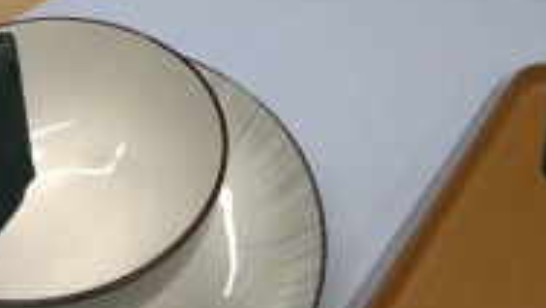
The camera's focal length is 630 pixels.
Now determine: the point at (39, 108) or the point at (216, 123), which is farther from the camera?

The point at (39, 108).

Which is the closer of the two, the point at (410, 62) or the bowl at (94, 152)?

The bowl at (94, 152).

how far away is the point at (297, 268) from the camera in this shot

239 millimeters.

